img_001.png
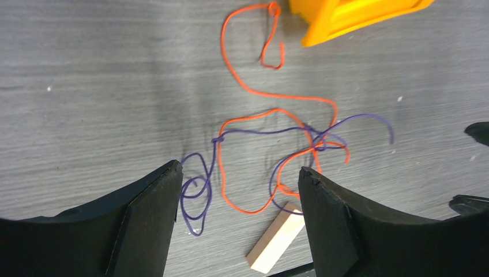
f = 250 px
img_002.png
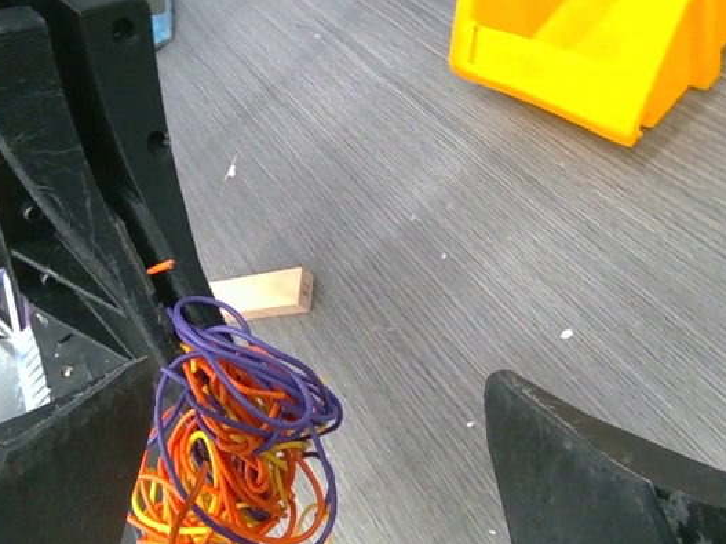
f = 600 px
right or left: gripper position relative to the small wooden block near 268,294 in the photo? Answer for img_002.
right

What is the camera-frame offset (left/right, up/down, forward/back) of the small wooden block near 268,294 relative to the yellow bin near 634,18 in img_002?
20.5 cm to the left, 15.1 cm down and 3.8 cm forward

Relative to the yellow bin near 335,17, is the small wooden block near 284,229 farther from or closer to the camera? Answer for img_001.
farther

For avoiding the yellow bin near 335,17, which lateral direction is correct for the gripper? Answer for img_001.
left

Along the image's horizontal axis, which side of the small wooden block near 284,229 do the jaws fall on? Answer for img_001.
left

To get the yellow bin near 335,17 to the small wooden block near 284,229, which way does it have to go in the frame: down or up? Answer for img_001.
down

